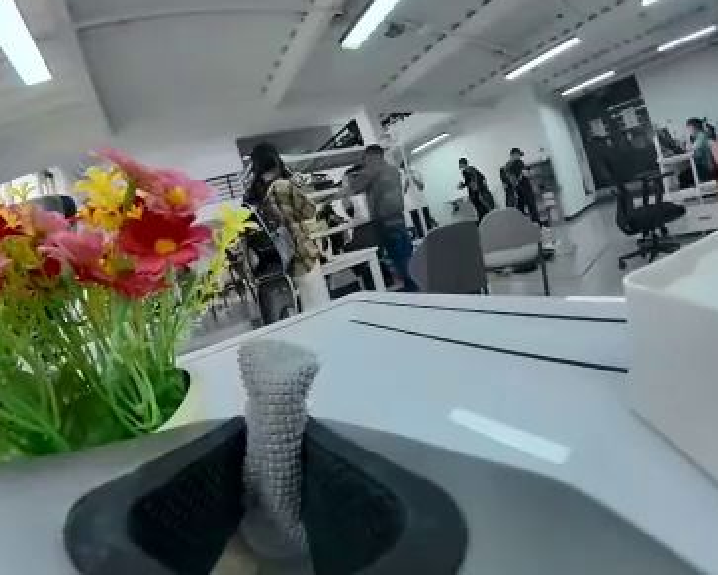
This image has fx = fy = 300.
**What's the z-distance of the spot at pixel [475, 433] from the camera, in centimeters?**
Depth: 16.9 centimeters.

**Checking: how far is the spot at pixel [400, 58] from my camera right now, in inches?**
Roughly 133.9 inches from the viewpoint.

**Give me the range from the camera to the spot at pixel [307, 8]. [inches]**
The spot at pixel [307, 8] sits about 77.6 inches away.

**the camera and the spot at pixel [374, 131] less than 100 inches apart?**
no

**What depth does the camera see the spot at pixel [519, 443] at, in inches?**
5.9 inches, roughly.

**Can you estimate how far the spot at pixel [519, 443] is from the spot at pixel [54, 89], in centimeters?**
Looks like 338.0 centimeters.

